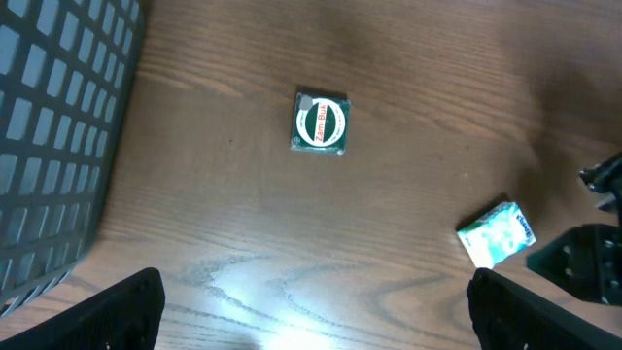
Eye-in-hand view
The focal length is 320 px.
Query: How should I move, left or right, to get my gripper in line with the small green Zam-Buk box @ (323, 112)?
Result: right
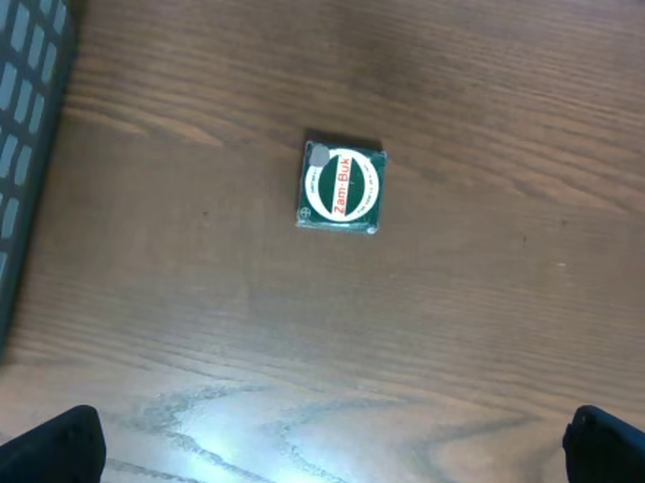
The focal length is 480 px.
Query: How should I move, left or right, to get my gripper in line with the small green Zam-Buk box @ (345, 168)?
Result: right
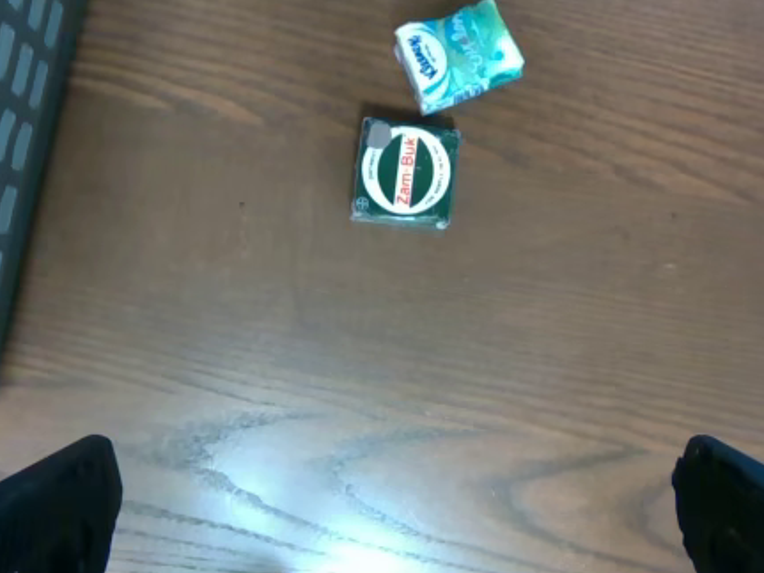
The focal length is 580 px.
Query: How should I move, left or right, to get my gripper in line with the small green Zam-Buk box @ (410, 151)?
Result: right
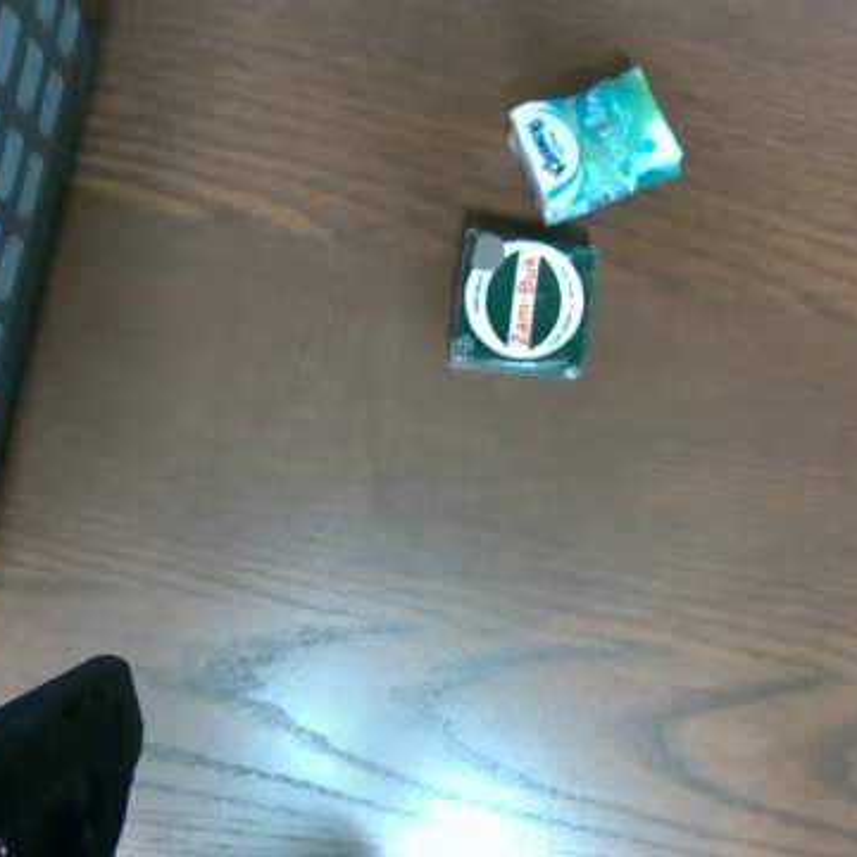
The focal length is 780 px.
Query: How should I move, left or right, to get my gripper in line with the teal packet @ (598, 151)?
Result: right
